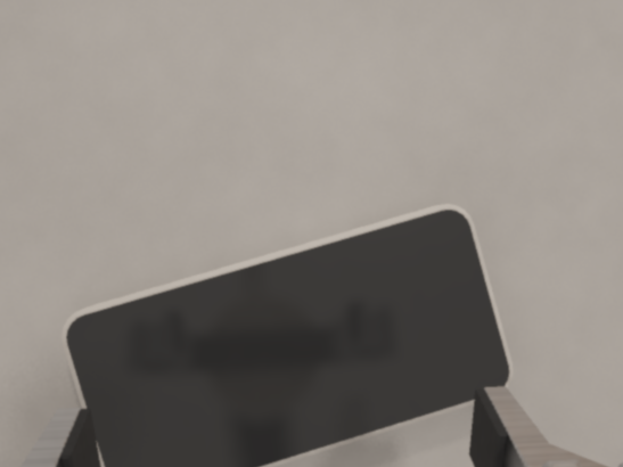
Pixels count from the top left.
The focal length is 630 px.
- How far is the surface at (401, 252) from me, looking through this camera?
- 22.5 cm
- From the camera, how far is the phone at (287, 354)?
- 22.2 cm
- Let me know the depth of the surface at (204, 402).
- 21.9 cm
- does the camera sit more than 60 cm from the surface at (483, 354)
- nope
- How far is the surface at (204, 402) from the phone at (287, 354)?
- 3.3 cm
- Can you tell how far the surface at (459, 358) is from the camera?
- 22.8 cm
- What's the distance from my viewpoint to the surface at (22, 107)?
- 22.1 cm
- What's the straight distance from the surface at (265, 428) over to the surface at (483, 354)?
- 8.2 cm
